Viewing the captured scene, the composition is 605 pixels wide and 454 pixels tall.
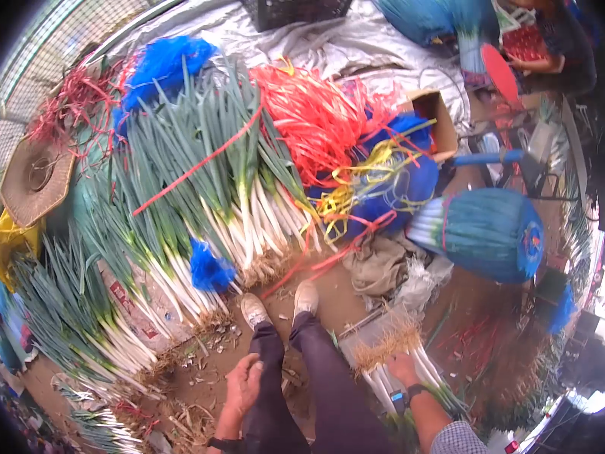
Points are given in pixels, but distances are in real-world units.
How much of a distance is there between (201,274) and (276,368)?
1.467ft

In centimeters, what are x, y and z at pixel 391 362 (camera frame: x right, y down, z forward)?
(25.8, 39.9, 56.3)

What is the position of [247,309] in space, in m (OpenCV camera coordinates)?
(-0.232, 0.340, 0.908)

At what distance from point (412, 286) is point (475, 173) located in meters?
0.676

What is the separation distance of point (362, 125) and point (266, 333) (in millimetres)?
852

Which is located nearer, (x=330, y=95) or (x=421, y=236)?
(x=330, y=95)

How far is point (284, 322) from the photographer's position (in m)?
0.990

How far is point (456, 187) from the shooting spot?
0.973m

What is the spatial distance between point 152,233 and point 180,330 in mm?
458

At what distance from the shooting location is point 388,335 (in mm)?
690

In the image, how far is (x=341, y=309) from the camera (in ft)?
3.391

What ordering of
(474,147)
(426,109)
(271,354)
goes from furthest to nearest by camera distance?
(474,147)
(426,109)
(271,354)

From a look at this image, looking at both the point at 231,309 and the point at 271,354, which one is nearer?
the point at 271,354

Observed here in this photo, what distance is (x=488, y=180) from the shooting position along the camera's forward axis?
0.946 metres

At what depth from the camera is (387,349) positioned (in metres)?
0.670

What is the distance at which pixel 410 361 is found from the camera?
21.08 inches

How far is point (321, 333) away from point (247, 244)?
1.377 ft

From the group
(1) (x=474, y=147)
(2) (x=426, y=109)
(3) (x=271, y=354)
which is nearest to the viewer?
(3) (x=271, y=354)

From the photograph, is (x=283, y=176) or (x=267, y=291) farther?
(x=267, y=291)

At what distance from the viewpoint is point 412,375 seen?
490 mm

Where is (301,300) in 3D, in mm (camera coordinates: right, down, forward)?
(-6, 304, 928)

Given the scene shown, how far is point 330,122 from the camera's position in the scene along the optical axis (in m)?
0.787

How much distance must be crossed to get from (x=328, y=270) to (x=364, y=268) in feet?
0.516
